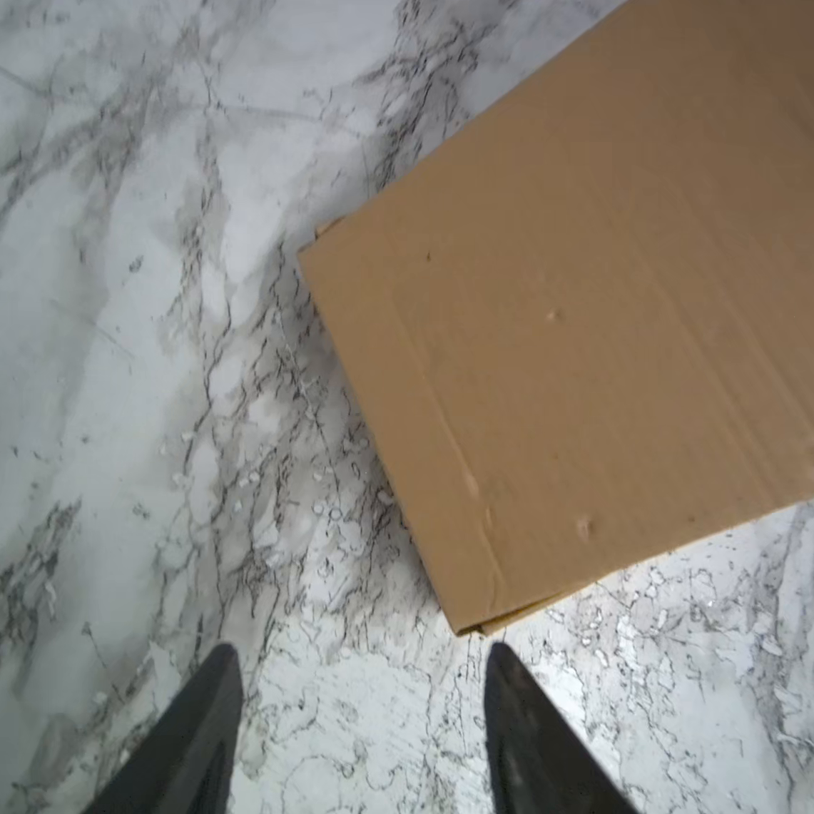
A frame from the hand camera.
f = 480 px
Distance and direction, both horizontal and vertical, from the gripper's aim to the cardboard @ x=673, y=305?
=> 9.0 centimeters to the right and 4.8 centimeters up
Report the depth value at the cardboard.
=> About 13.5 centimeters
